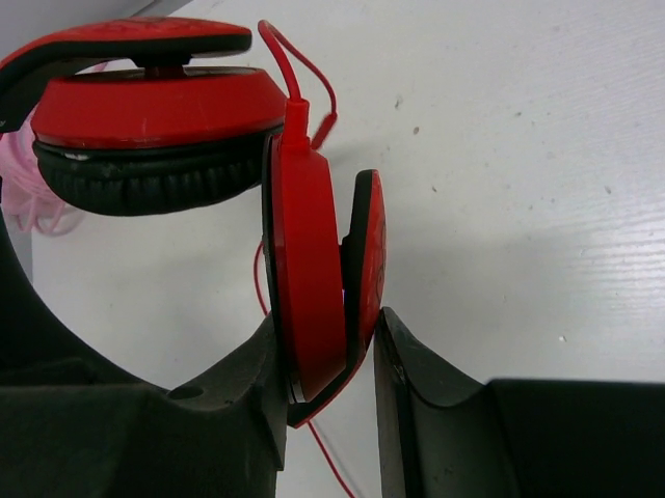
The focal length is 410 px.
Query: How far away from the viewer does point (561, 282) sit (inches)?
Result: It's roughly 10.0in from the lens.
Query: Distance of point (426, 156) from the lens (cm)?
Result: Around 29.9cm.
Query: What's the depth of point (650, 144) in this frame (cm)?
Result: The depth is 23.5cm.
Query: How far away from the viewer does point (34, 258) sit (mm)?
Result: Approximately 562mm.
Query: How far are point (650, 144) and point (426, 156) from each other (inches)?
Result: About 5.3in, straight-line.
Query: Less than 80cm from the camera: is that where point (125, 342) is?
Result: yep
